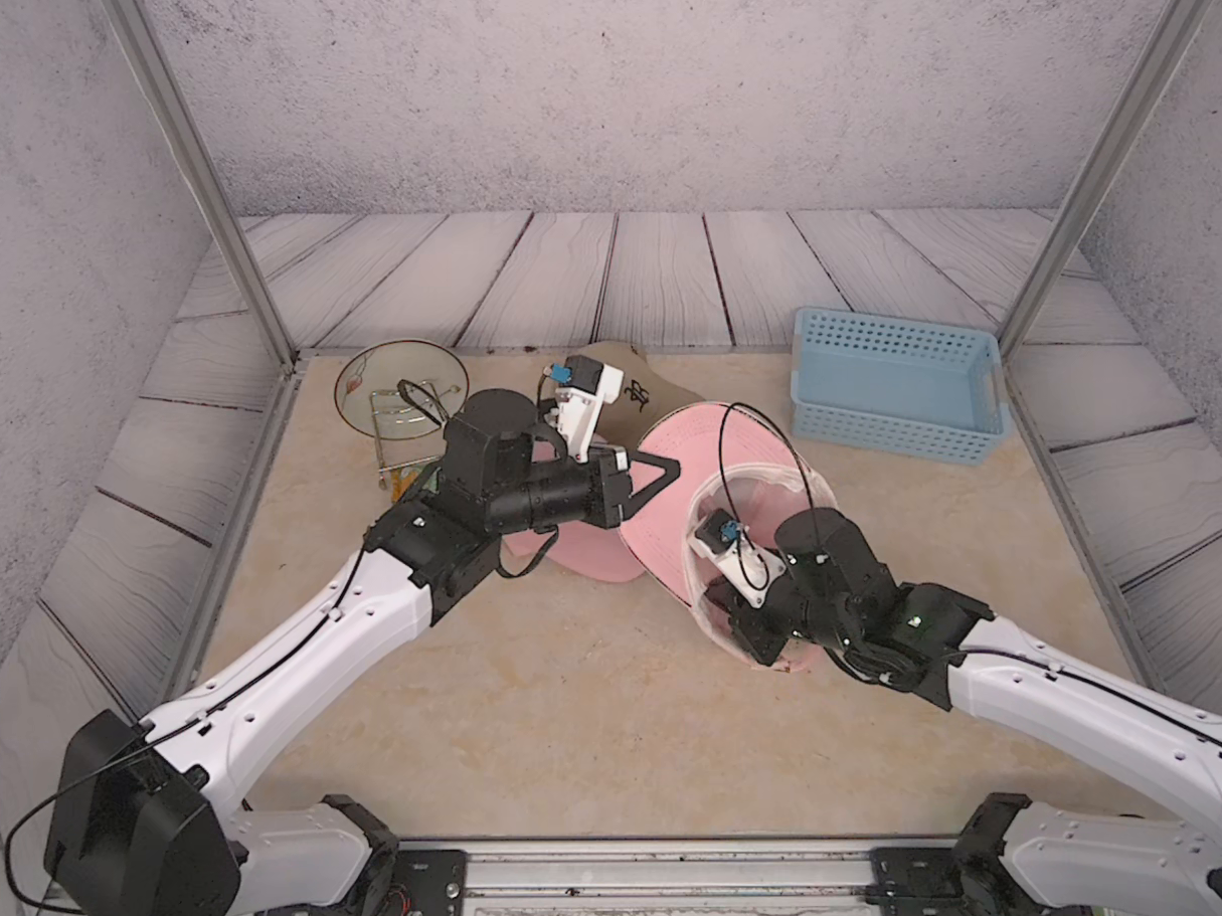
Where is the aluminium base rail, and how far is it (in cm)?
(425, 908), 73.2 cm
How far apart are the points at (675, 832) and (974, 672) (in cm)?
40.7
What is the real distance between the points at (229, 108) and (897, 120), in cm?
84.8
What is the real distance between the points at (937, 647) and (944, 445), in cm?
56.4
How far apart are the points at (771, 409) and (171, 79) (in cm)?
90.5
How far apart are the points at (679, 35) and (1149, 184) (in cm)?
61.2
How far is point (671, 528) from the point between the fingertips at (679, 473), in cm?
5.2
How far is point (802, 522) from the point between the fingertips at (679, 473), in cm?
12.2
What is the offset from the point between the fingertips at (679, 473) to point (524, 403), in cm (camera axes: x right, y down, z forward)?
-13.2, -6.4, -11.3
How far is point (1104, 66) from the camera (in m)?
0.923
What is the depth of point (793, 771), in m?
0.823
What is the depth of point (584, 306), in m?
1.205
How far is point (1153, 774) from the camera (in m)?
0.459
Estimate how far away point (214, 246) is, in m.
1.069
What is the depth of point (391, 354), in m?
0.998
